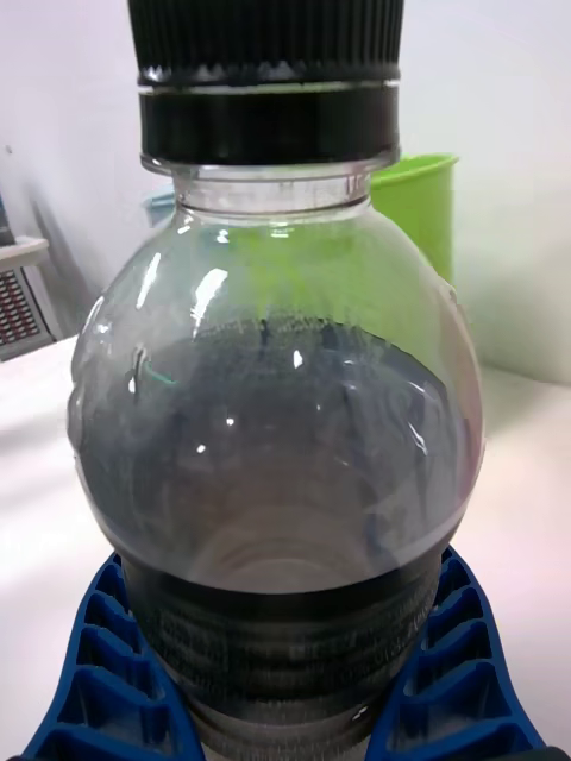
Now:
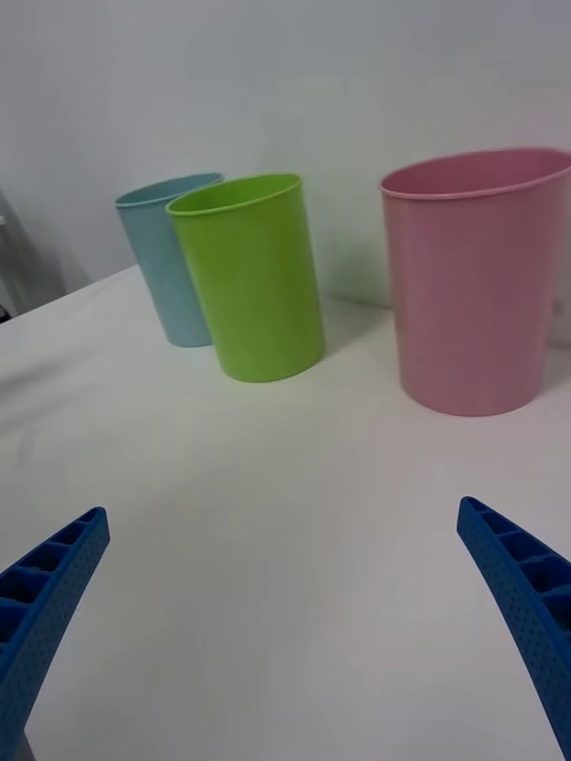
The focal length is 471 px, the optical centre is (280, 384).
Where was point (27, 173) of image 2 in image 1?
[78, 193]
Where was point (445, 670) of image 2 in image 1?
out of view
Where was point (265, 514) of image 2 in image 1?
out of view
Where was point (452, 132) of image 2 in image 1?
out of view
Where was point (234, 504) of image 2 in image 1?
out of view
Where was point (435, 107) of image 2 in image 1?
out of view
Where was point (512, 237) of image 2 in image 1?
out of view
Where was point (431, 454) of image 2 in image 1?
out of view
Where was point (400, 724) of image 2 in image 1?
out of view
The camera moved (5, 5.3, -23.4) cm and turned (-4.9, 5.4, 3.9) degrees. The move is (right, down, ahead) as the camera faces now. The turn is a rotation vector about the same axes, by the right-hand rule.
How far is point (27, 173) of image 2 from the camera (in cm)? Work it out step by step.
Match in image 1: (78, 193)
Lens distortion: small
Corrected for the turn = (78, 193) rotated by (4.9, -5.4, -3.9) degrees = (-2, 151)
Shift in x = -2 - 27 = -29 px
Pixels from centre = -2 - 280 = -282 px
Depth = (focal length · move right - pixels from centre · move ahead) / shift = (471 · 5 - (-282) · (-23.4)) / (-29) = (2355 - 6598.8) / (-29) = -4243.8 / (-29) = 146.3 cm
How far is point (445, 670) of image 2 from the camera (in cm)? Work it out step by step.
Match in image 1: out of view, so can't triangulate
Depth by eye ≈ 28.7 cm
